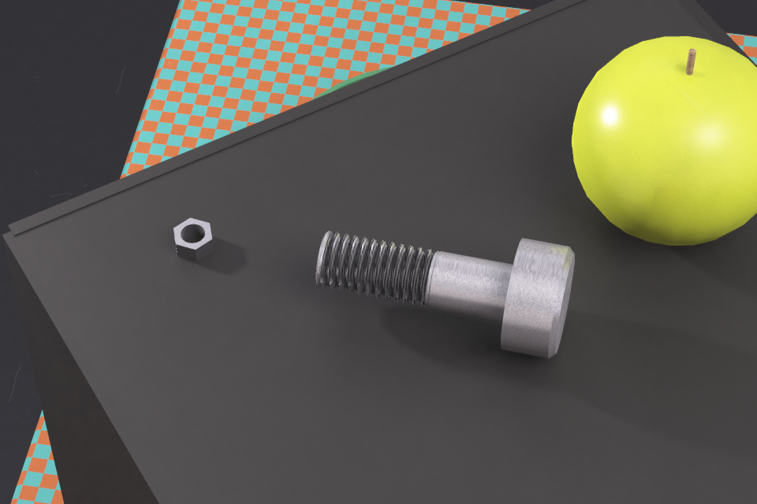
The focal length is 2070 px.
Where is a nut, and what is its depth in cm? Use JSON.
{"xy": [192, 231], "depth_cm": 73.2}
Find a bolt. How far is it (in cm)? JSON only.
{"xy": [462, 284], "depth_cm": 68.6}
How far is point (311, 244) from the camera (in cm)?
73.1
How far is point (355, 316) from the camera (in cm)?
71.1
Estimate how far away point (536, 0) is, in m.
2.142
